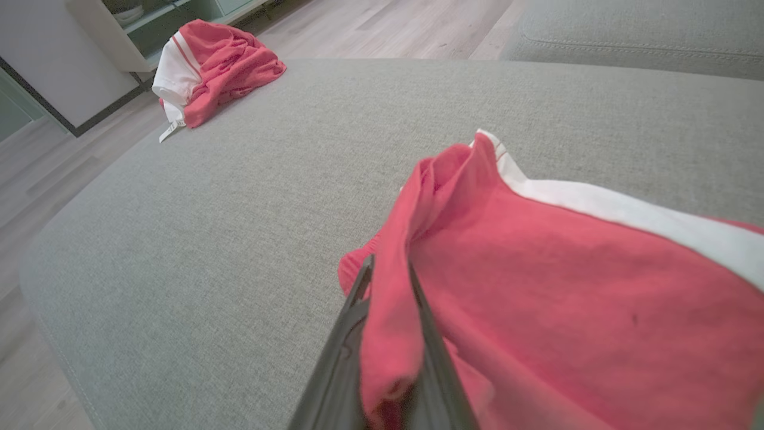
[INFO] distance from camera to the garment at 218,63: 39.3 centimetres
[INFO] width of the garment at 218,63 in scene: 11.8 centimetres
[INFO] 3D dist the garment at 218,63 to the grey cushion at 181,290: 33.5 centimetres
